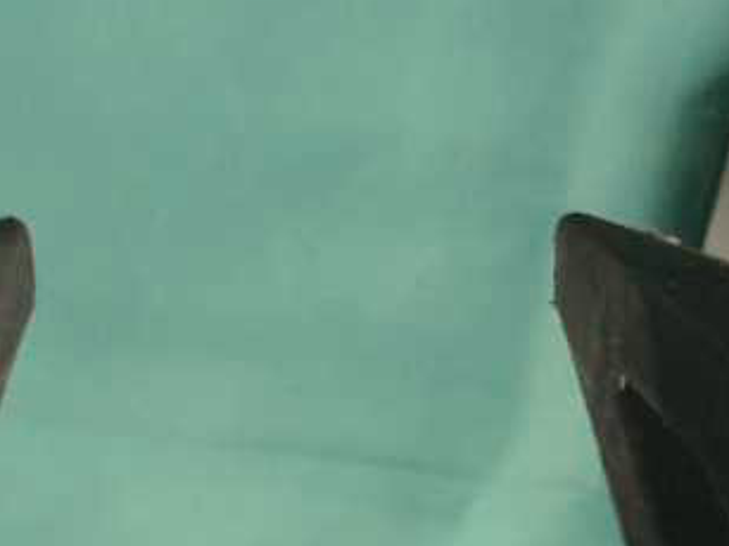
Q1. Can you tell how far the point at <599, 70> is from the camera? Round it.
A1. The depth is 41 centimeters.

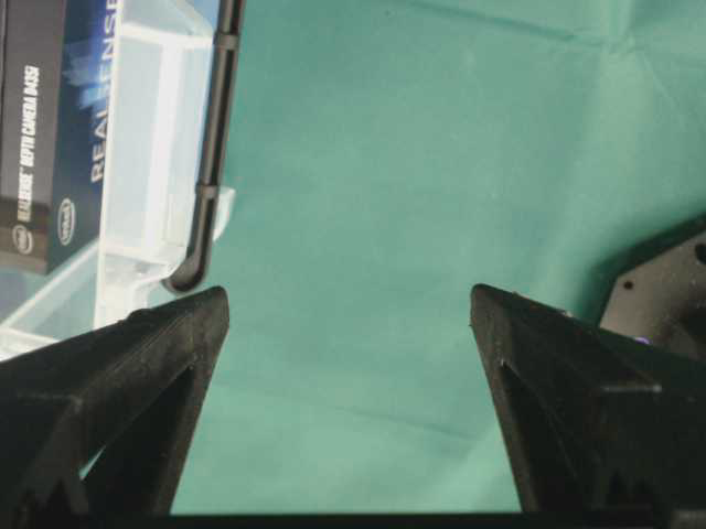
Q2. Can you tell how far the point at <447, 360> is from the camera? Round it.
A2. The depth is 43 centimeters.

